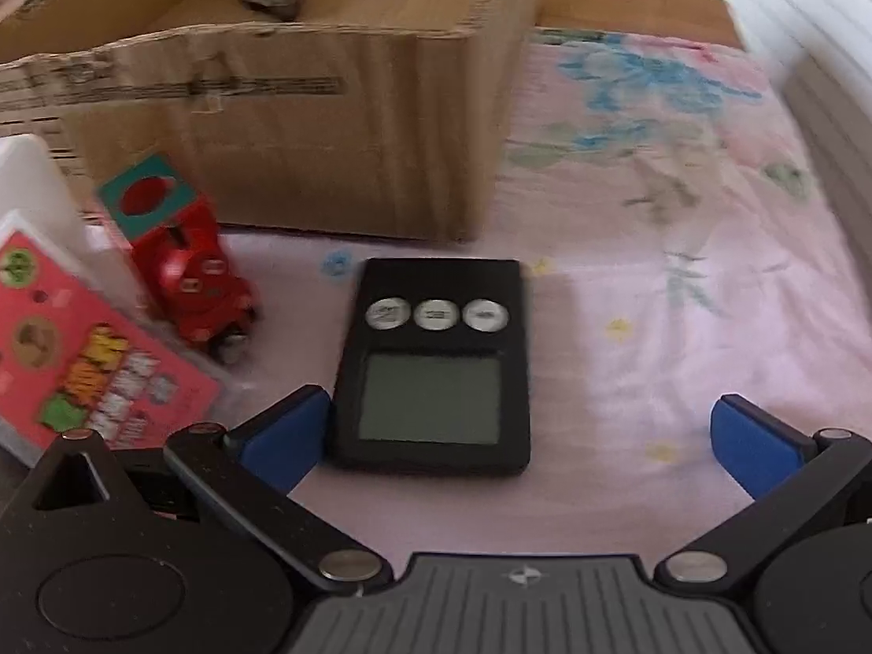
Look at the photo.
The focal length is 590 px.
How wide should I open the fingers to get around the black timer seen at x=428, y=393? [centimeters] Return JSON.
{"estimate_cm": 5}
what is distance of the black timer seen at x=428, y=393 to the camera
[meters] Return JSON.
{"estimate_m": 0.15}
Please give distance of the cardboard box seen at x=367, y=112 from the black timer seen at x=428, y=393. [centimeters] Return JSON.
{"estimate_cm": 8}
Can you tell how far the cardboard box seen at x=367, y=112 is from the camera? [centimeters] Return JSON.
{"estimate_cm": 15}
